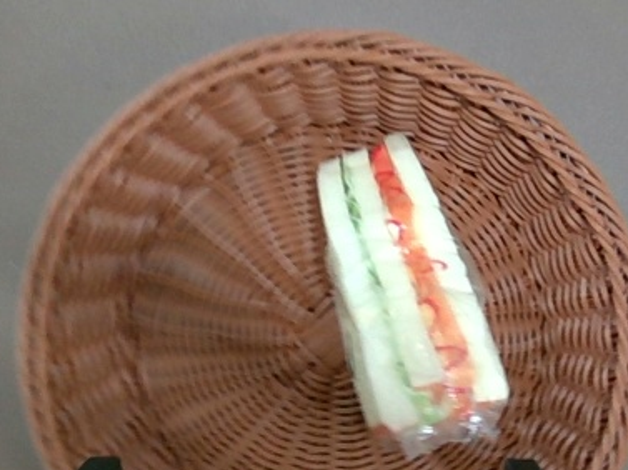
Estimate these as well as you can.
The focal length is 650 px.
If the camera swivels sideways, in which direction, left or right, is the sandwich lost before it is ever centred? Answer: left
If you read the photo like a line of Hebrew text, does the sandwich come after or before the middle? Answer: before
